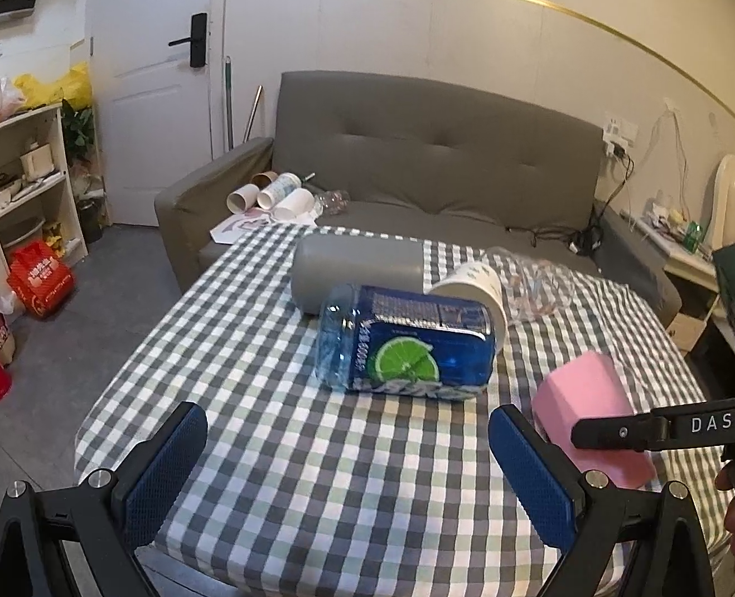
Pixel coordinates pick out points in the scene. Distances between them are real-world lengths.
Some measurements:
As the crow flies, point (170, 232) to point (421, 145) is 32.2 in.
From where the picture was taken, point (463, 97) is about 38.2 in away.
In this photo, of point (281, 558) and point (421, 145), the one closer to the camera is point (281, 558).
Comparing how far point (541, 329) and point (487, 189) are from the camera, the nearer is point (541, 329).
Point (299, 179) appears at a camera distance of 42.9 in.
Judging by eye, point (170, 232) is 30.9 in from the camera.
A string stretched from point (487, 189) to point (463, 97) would measure 12.7 in.
